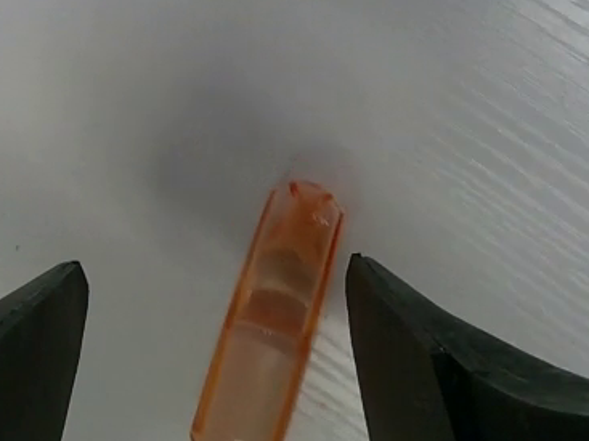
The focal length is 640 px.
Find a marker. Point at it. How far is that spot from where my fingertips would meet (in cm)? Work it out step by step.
Where the fingertips would meet: pixel (215, 274), depth ~ 14.9 cm
Marker: pixel (270, 343), depth ~ 16.9 cm
Forward = object depth - fingertip depth = 16.9 - 14.9 = 2.0 cm
Right of the fingertips ~ 1.4 cm
Down from the fingertips ~ 2.1 cm
Distance = sqrt(forward**2 + right**2 + down**2) = sqrt(2.0**2 + 1.4**2 + 2.1**2) = 3.2 cm
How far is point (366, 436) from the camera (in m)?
0.178
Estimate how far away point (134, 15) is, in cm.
17.4
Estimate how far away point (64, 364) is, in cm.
13.3
